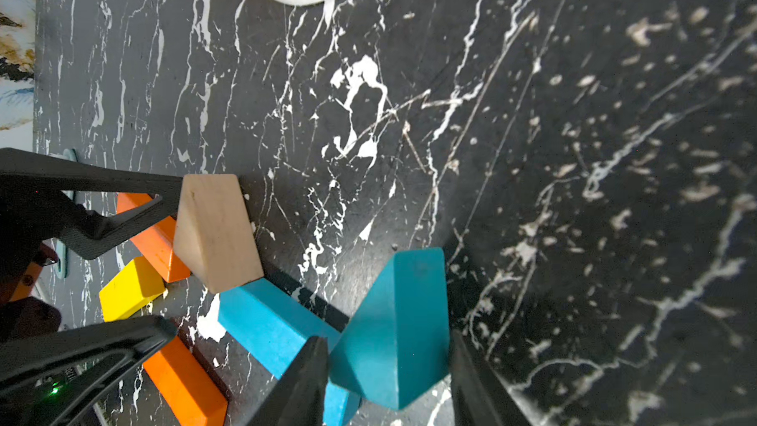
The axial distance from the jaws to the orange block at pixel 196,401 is 3.8 cm.
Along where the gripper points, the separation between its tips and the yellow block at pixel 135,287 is 9.3 cm.
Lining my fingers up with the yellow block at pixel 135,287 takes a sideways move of 19.2 cm left.
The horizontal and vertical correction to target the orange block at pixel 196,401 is 12.2 cm left and 10.1 cm down.
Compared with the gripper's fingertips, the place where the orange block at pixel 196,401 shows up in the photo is lower.
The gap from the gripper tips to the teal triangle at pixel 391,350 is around 1.9 cm.
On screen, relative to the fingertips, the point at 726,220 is higher.
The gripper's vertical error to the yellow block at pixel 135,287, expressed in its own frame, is 6.8 cm down.
